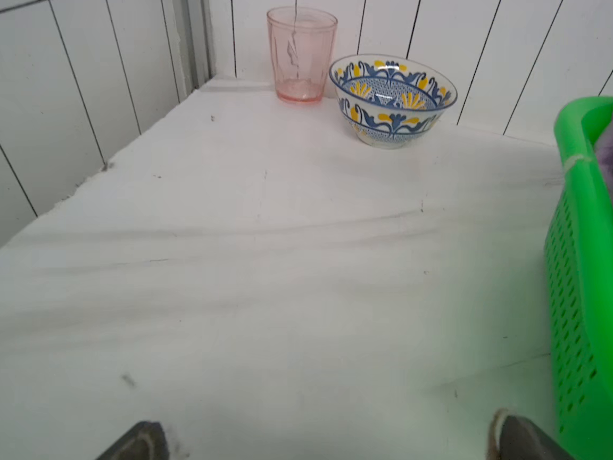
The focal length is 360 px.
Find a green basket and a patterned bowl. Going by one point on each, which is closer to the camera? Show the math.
Green basket: at (597, 360), depth ≈ 10.9 cm
Patterned bowl: at (395, 83), depth ≈ 39.7 cm
Comparison: 10.9 < 39.7
Closer to the camera: green basket
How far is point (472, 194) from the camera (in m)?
0.31
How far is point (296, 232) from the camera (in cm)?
25.2
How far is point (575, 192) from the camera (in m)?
0.16
